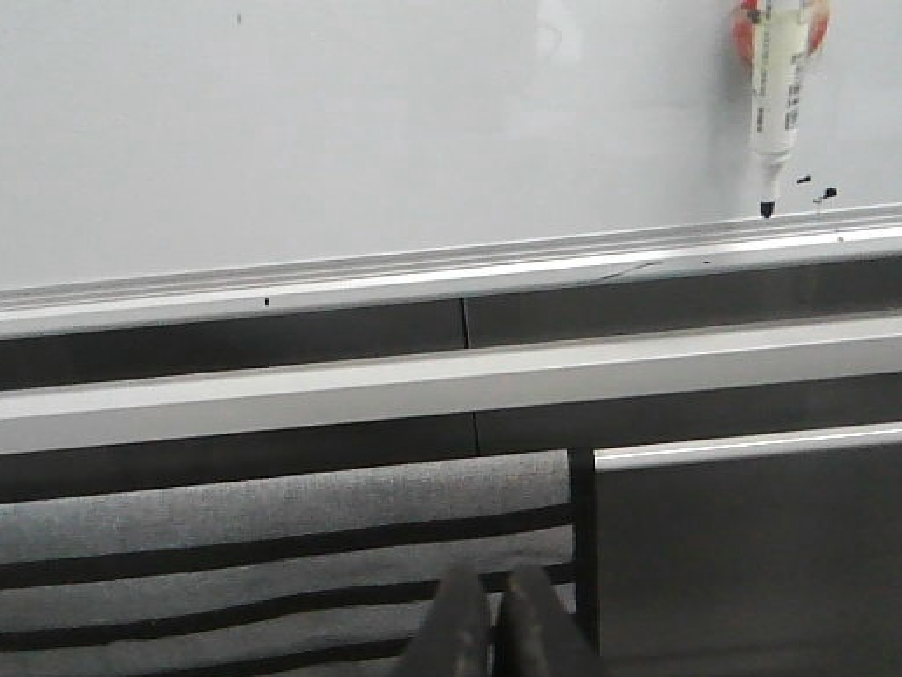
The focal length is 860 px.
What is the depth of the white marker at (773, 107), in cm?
26.8
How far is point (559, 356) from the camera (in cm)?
34.6
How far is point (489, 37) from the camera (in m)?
0.273
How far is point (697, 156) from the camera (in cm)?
30.3
